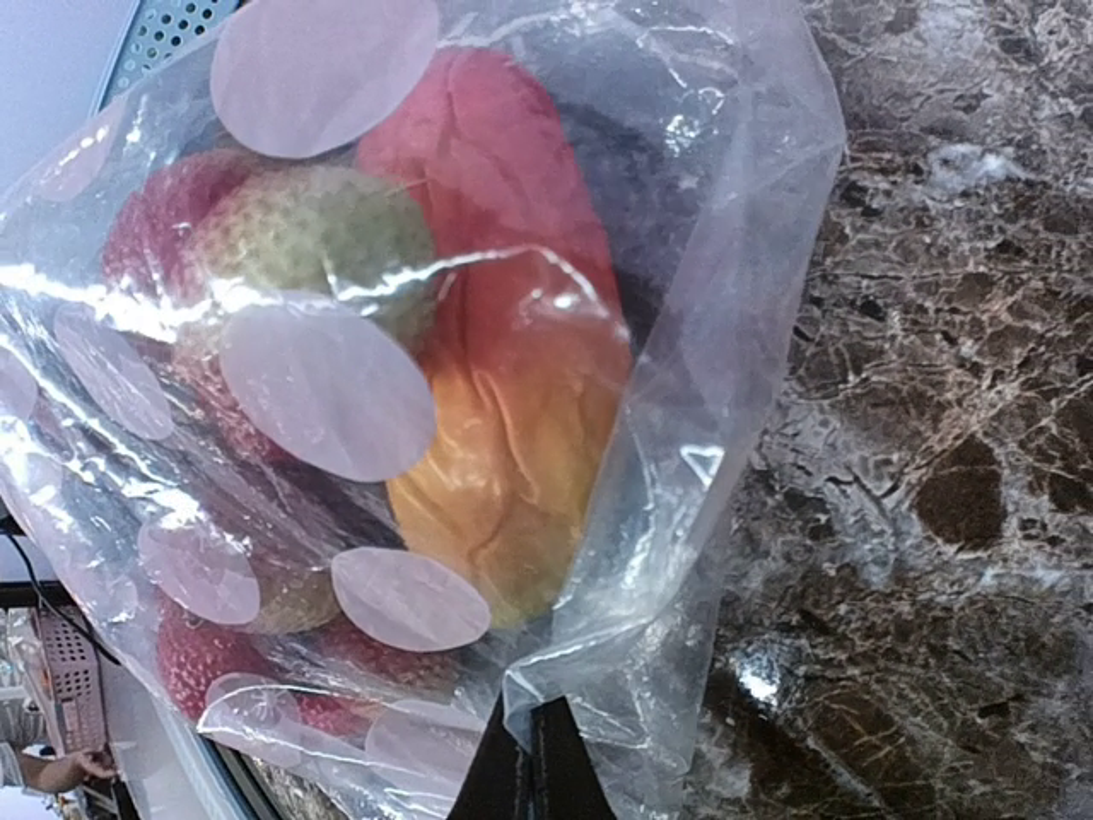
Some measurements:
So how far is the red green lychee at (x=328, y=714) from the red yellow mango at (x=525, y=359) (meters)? 0.093 metres
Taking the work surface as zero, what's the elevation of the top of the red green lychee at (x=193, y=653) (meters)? 0.067 metres
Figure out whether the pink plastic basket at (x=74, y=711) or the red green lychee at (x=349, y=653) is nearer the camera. the red green lychee
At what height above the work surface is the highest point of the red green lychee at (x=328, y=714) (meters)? 0.043 metres
